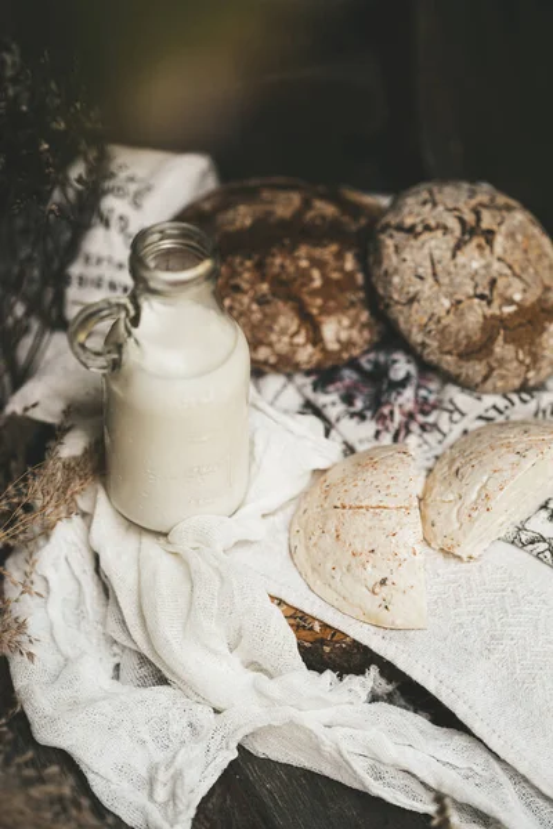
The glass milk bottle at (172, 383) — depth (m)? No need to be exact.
0.76

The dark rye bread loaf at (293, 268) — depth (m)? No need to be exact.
0.98

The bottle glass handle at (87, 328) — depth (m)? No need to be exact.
0.76

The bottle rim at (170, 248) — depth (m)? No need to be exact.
0.77

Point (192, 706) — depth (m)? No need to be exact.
0.82

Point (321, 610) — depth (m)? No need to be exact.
0.84

